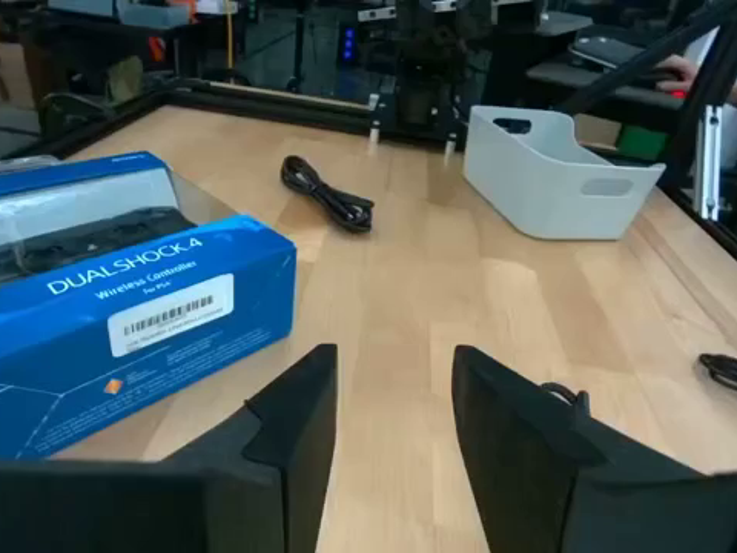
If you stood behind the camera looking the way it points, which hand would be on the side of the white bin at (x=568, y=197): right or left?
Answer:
right
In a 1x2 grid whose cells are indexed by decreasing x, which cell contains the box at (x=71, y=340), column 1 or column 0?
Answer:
column 1
